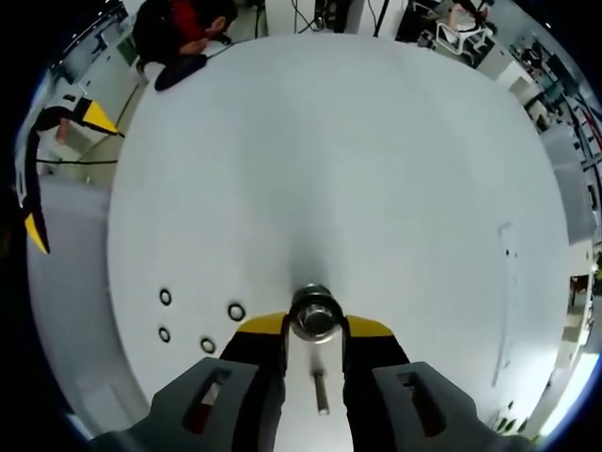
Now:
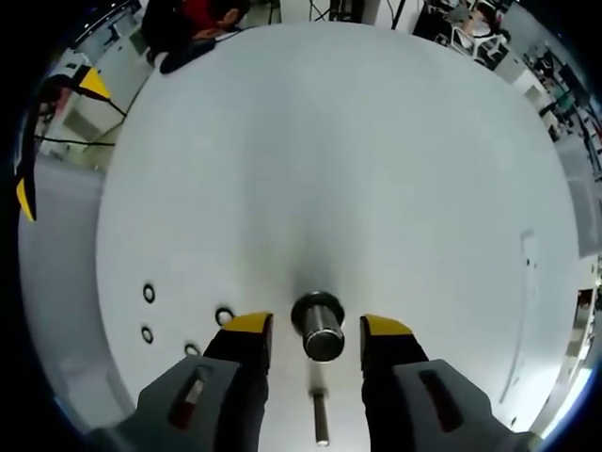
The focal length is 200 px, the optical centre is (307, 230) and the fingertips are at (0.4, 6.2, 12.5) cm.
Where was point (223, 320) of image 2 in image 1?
[235, 314]
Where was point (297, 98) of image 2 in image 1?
[284, 113]
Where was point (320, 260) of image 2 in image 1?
[313, 259]
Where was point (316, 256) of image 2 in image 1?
[309, 256]
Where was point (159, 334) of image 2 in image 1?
[176, 333]
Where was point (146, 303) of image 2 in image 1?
[162, 306]
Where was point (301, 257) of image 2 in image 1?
[297, 258]
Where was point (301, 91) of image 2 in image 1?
[288, 106]
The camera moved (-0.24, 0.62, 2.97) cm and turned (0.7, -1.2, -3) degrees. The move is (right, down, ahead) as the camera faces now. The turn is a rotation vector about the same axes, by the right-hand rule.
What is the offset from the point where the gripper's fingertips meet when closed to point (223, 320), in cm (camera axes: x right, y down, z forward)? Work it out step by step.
Same point in image 1: (235, 314)
Lens distortion: too large to triangulate
Depth ≈ 13.8 cm
Right of the camera ≈ -6.7 cm
Down from the camera ≈ 7.2 cm
Offset = (right, down, depth) - fingertips = (-6.7, 7.2, 13.8) - (0.4, 6.2, 12.5) = (-7.1, 1.0, 1.3) cm
Between the fingers? no
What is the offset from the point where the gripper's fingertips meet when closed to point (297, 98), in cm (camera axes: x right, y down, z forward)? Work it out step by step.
Same point in image 1: (284, 113)
Lens distortion: too large to triangulate
Depth ≈ 17.4 cm
Right of the camera ≈ -1.0 cm
Down from the camera ≈ -13.6 cm
Offset = (right, down, depth) - fingertips = (-1.0, -13.6, 17.4) - (0.4, 6.2, 12.5) = (-1.4, -19.8, 4.9) cm
Between the fingers? no
